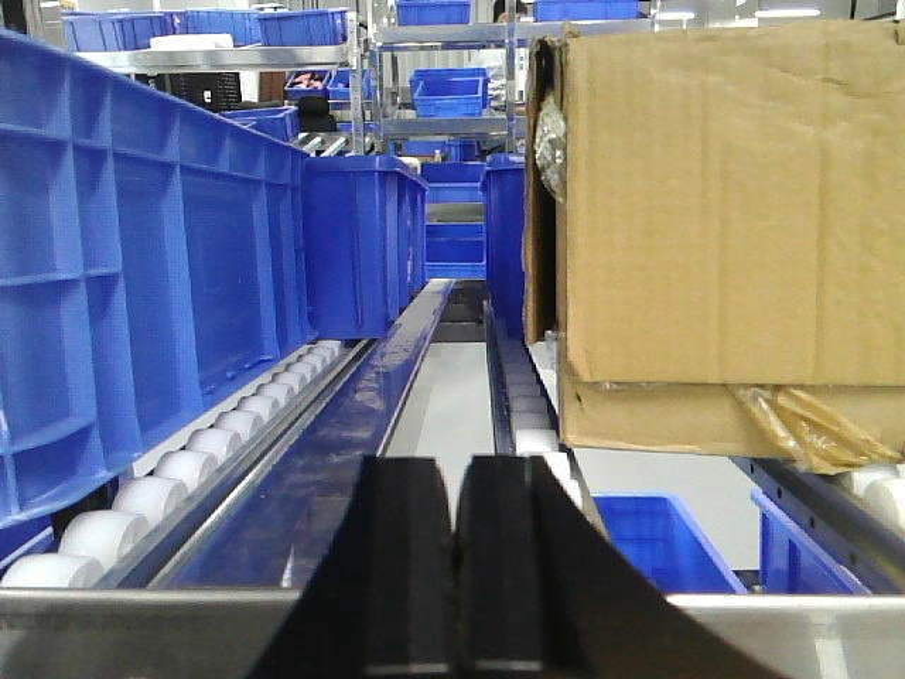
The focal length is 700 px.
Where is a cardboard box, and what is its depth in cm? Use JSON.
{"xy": [721, 228], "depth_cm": 31.3}
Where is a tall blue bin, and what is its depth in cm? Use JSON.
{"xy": [129, 270], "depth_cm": 30.5}
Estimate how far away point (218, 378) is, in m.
0.41
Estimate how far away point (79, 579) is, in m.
0.24
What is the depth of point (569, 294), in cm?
32.5
